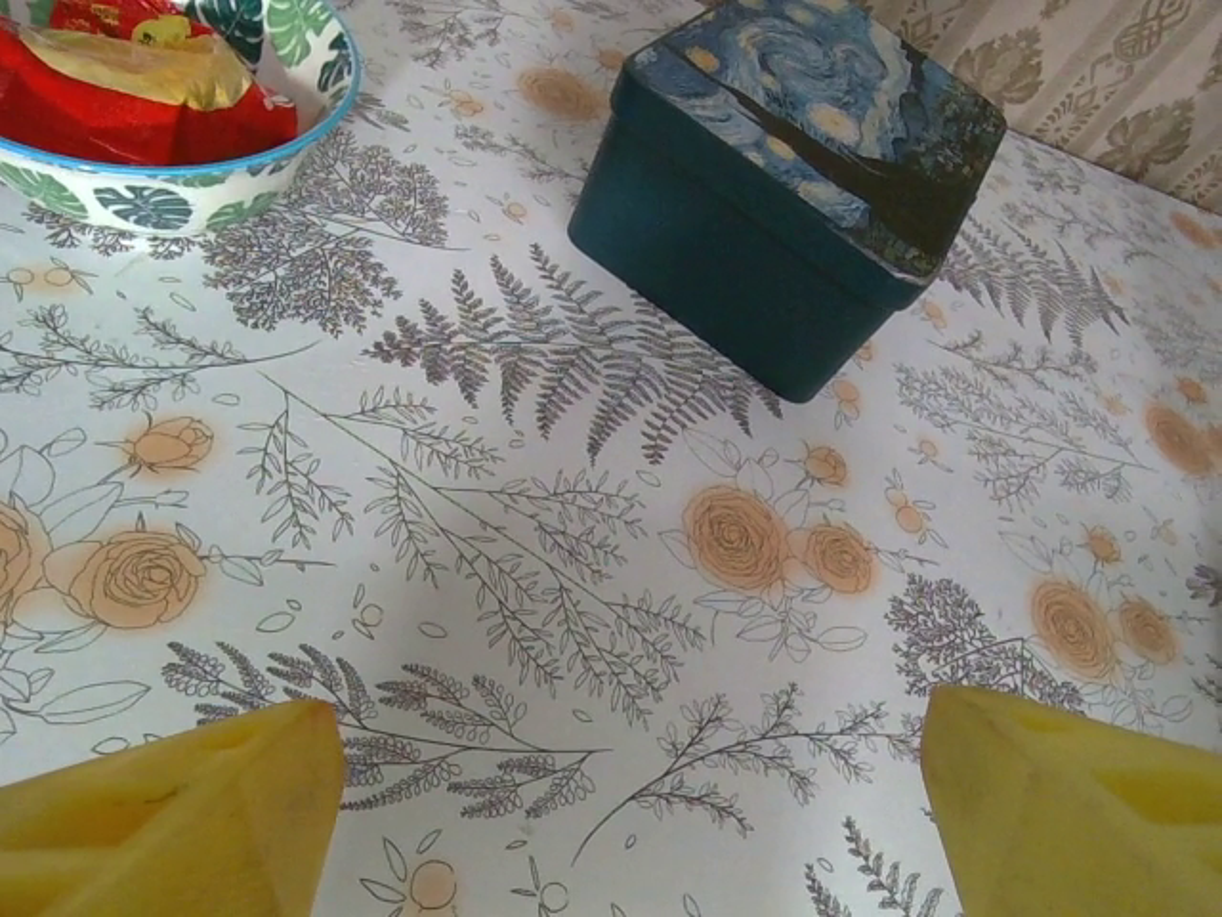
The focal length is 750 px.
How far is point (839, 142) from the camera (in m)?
0.273
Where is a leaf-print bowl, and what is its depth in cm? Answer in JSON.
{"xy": [298, 46], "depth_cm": 24.7}
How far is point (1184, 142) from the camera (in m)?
0.556
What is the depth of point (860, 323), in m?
0.261
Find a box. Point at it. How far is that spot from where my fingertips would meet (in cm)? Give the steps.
Where the fingertips would meet: at (631, 732), depth ≈ 9.4 cm
Box: at (787, 172), depth ≈ 24.9 cm
Ahead = object depth - fingertip depth = 24.9 - 9.4 = 15.5 cm
Right of the fingertips ≈ 5.5 cm
Down from the fingertips ≈ -13.1 cm
Total distance = √(ahead² + right² + down²) = √(15.5² + 5.5² + (-13.1)²) = 21.0 cm
